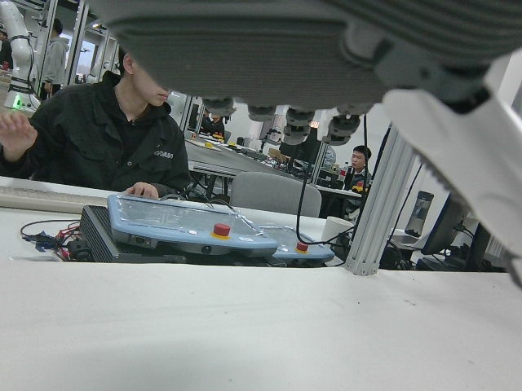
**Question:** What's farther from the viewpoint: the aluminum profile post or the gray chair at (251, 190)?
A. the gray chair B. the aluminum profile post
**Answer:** A.

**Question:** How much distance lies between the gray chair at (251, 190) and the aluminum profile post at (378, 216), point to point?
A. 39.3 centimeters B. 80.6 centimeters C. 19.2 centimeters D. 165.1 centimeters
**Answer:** B.

